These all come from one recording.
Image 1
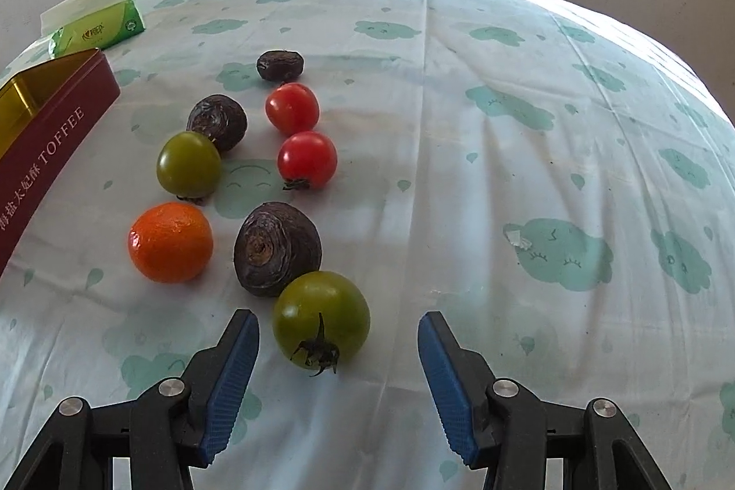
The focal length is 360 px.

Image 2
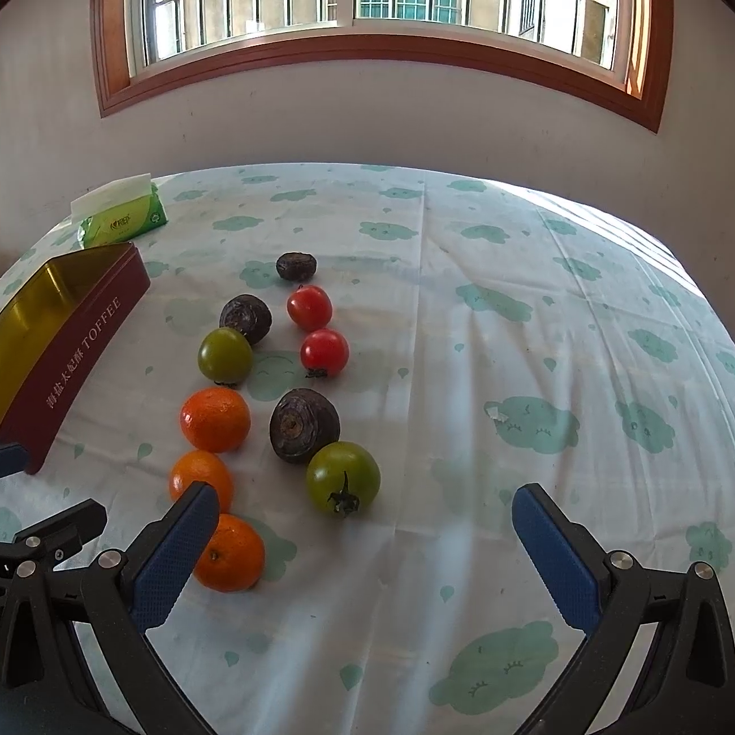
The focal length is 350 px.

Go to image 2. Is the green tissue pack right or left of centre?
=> Left
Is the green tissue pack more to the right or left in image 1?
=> Left
